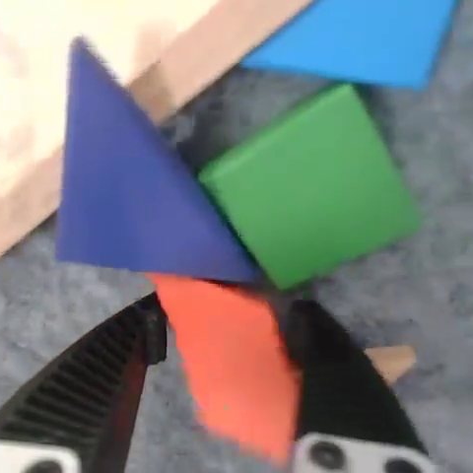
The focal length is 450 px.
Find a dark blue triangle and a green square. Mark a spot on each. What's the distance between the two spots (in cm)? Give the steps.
Dark blue triangle: pixel (127, 197), depth ~ 7.4 cm
Green square: pixel (309, 186), depth ~ 9.1 cm
Difference across the image ~ 3.5 cm
Depth difference = 9.1 - 7.4 = 1.7 cm
Straight-line distance = sqrt(difference across the image**2 + depth difference**2) = sqrt(3.5**2 + 1.7**2) = 3.9 cm
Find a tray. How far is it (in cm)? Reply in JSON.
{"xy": [14, 211], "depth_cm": 10.0}
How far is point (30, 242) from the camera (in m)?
0.116
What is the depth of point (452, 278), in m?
0.109
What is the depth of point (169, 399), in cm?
14.0
